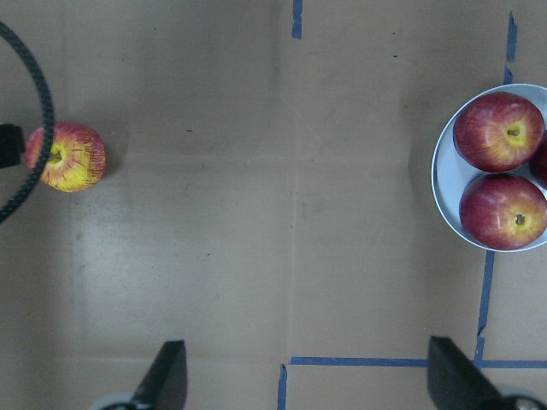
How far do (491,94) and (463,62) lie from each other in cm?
6.0

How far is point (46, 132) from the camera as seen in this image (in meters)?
0.37

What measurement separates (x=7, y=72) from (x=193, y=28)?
20.5 cm

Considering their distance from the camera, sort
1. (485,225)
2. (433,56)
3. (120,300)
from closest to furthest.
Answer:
(485,225) < (433,56) < (120,300)

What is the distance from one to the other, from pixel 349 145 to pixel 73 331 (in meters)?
0.38

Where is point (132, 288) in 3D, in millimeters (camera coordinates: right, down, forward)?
(-163, 94, 457)

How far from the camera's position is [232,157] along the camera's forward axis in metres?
0.44

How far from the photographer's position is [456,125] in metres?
0.40

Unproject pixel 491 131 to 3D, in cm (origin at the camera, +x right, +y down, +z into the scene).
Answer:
(20.3, -7.1, 37.2)

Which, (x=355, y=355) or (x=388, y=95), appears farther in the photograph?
(x=355, y=355)

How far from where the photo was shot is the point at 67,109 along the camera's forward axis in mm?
429

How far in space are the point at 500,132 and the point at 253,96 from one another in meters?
0.25

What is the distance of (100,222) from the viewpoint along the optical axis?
0.45 metres

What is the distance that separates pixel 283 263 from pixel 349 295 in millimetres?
87

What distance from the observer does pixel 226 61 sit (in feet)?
1.39

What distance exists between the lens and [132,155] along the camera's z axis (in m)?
0.44

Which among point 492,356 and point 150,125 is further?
point 492,356

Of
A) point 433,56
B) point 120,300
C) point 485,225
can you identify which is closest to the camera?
point 485,225

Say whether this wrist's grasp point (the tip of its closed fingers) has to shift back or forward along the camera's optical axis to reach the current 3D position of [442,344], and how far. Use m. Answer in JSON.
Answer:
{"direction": "back", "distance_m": 0.025}

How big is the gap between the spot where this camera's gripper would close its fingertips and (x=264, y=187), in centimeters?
29.5

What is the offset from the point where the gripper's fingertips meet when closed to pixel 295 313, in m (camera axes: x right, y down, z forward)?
(0.012, 0.068, 0.304)

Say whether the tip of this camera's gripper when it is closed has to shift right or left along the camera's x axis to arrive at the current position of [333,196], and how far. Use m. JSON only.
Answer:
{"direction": "right", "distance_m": 0.054}

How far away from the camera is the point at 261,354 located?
0.47 meters

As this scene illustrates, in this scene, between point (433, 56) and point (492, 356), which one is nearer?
point (433, 56)

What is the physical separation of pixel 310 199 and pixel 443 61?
8.14 inches

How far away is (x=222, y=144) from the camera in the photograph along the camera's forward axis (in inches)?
17.18

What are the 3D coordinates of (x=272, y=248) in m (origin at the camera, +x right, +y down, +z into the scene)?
(-0.003, 0.048, 0.453)
